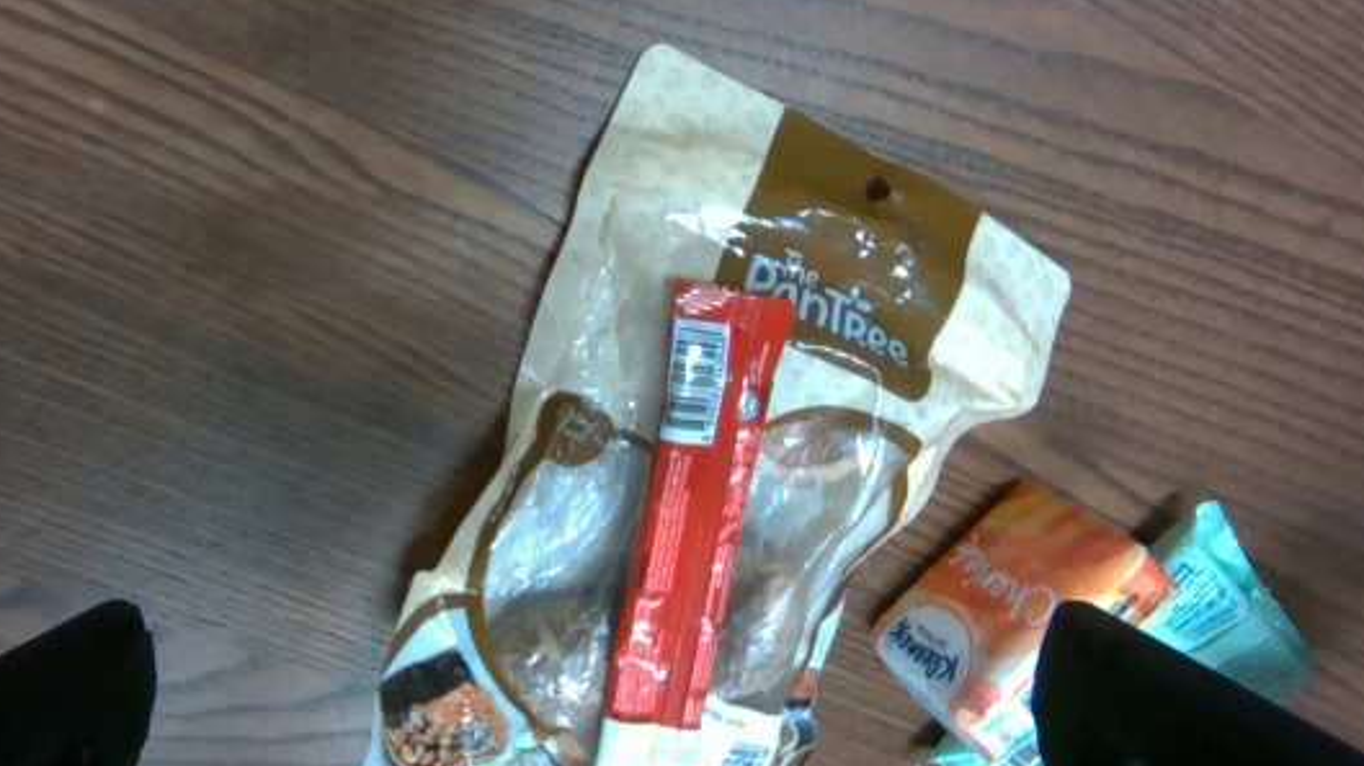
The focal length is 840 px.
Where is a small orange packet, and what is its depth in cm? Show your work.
Location: (1037, 555)
Opposite edges: (923, 705), (1107, 524)
Apparent size = sqrt((1107 - 923)^2 + (705 - 524)^2) = 258 px
Real size: about 7.6 cm
Depth = focal length * real size / apparent size = 840 * 7.6 / 258 = 24.7 cm
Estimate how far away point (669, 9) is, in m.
0.234
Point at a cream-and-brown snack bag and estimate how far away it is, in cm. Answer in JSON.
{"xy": [736, 197], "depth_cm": 23.0}
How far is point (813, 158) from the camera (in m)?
0.238
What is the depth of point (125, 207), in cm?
22.6
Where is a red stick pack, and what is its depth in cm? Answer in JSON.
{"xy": [671, 726], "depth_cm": 23.9}
